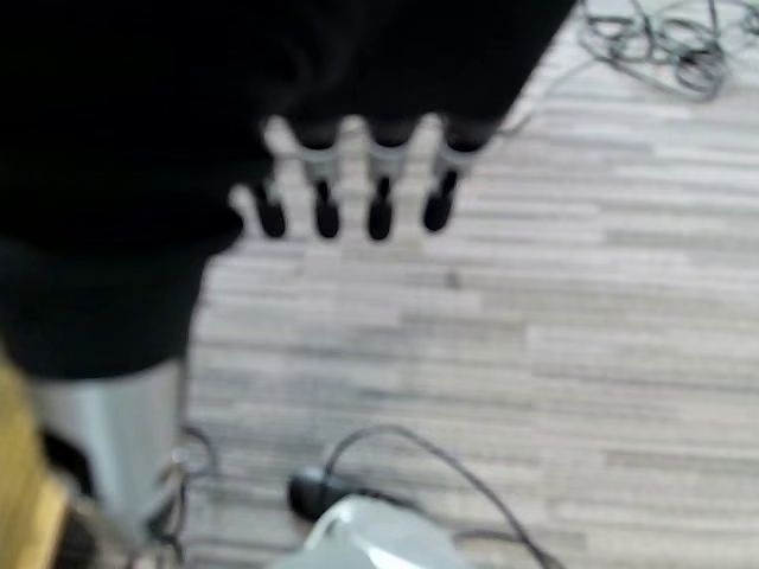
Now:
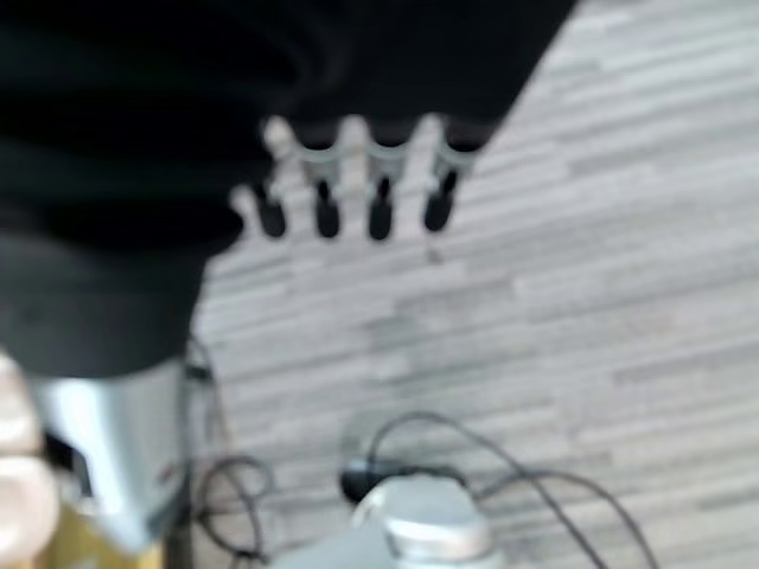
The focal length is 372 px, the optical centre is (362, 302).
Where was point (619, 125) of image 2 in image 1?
[663, 210]
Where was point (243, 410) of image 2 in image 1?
[209, 378]
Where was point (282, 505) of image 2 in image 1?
[218, 493]
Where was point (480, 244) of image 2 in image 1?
[502, 282]
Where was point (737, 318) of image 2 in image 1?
[740, 428]
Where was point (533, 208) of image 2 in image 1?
[562, 262]
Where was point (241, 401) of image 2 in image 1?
[210, 367]
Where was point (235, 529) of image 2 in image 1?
hidden
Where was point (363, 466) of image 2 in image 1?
[319, 475]
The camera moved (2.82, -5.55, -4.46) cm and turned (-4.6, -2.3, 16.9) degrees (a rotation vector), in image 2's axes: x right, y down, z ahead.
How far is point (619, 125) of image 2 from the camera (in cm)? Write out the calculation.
In image 1: (663, 210)
Lens distortion: small
Without the rotation = (663, 210) rotated by (4.6, 2.3, -16.9) degrees = (652, 82)
Parallax in y = 82 - 125 = -43 px
Pixels from centre = 82 - 302 = -220 px
Depth = (focal length · move down - pixels from centre · move ahead) / parallax = (372 · (-5.55) - (-220) · (-4.46)) / (-43) = (-2064.6 - 981.2) / (-43) = -3045.8 / (-43) = 70.8 cm
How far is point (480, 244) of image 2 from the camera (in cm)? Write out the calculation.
In image 1: (502, 282)
Lens distortion: small
Without the rotation = (502, 282) rotated by (4.6, 2.3, -16.9) degrees = (504, 208)
Parallax in y = 208 - 244 = -36 px
Pixels from centre = 208 - 302 = -94 px
Depth = (focal length · move down - pixels from centre · move ahead) / parallax = (372 · (-5.55) - (-94) · (-4.46)) / (-36) = (-2064.6 - 419.24) / (-36) = -2483.84 / (-36) = 69.0 cm
